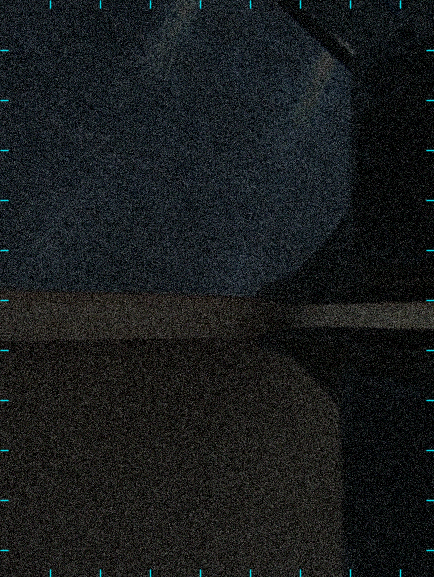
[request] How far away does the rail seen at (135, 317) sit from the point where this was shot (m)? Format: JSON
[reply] {"value_m": 0.119}
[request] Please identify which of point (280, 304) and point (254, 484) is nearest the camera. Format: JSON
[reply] {"value": "point (280, 304)"}
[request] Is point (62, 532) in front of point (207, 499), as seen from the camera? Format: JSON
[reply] {"value": true}
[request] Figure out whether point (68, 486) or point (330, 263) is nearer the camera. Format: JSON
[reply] {"value": "point (330, 263)"}
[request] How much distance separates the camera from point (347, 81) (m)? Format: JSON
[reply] {"value_m": 0.274}
